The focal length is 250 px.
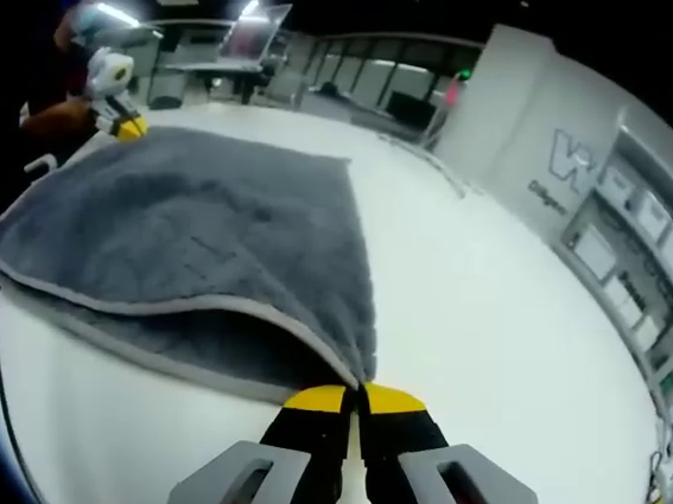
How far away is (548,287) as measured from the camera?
360 millimetres

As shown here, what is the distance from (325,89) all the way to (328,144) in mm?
2647

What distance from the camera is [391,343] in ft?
0.513

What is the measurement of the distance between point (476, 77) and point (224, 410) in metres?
3.524

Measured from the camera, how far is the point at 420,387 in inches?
5.28

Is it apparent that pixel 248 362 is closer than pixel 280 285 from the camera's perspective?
Yes

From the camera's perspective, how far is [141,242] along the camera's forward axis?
0.132 metres

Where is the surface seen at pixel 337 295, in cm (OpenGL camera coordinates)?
(0.1, -2.8, -15.8)

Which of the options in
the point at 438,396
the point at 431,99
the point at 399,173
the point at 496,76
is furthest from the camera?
the point at 431,99

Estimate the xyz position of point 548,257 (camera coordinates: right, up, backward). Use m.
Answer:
(0.618, -0.005, -0.543)

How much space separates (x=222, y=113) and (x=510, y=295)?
72.1 centimetres

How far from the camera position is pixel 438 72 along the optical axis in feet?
9.399

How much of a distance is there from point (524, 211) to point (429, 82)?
8.098 feet

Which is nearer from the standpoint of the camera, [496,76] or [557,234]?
[557,234]

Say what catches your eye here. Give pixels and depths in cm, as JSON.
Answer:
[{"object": "towel", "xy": [189, 246], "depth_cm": 14.3}]

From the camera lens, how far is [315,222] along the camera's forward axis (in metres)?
0.219

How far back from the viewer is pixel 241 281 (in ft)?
0.438

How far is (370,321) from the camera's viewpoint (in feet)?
0.499
